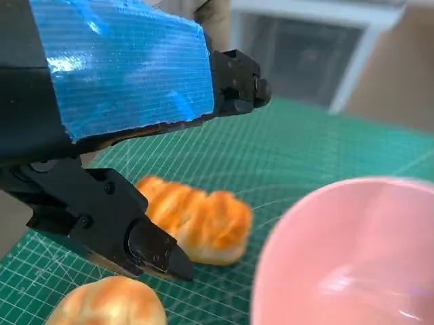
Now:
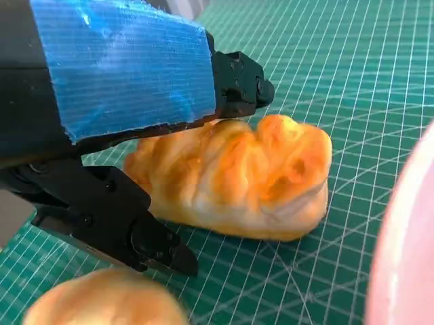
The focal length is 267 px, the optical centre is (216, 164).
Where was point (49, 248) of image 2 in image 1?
[43, 265]
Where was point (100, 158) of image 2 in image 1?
hidden
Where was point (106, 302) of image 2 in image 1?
[123, 294]
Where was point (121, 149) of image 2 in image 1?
hidden
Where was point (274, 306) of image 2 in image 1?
[212, 299]
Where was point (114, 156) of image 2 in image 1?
hidden
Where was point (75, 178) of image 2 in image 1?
on the gripper
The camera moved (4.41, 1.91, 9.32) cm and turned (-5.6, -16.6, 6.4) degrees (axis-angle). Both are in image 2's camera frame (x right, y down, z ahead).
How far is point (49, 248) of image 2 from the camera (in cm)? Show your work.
Match in image 1: (43, 265)
Lens distortion: small
Corrected for the turn = (43, 265) rotated by (5.6, 16.6, -6.4) degrees = (150, 238)
Parallax in x = 150 - 49 = 101 px
Pixels from centre = 150 - 216 = -66 px
Depth = (focal length * move right - pixels from centre * move ahead) / parallax = (267 * 4.41 - (-66) * 9.32) / 101 = (1177.47 - (-615.12)) / 101 = 1792.59 / 101 = 17.7 cm
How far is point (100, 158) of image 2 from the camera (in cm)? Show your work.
Match in image 1: hidden, so can't triangulate
Estimated depth ≈ 21.7 cm
